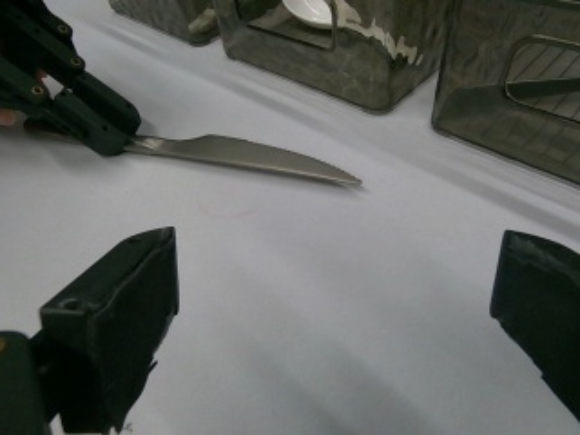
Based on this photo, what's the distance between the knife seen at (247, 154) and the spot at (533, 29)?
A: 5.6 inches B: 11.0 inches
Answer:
A
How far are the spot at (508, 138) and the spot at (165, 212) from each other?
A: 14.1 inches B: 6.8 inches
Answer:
B
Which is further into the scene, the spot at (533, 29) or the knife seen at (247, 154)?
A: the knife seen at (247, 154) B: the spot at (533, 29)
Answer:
A
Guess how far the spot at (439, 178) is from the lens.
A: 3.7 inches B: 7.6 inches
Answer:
B
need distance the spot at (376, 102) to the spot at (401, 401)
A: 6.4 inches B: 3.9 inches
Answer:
A
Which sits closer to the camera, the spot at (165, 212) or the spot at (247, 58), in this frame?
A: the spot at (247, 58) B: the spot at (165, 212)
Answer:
B
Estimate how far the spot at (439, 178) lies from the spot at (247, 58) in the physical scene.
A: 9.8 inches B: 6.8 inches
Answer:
B
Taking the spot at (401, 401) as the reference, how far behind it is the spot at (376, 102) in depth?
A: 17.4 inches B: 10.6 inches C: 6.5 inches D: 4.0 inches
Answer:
D
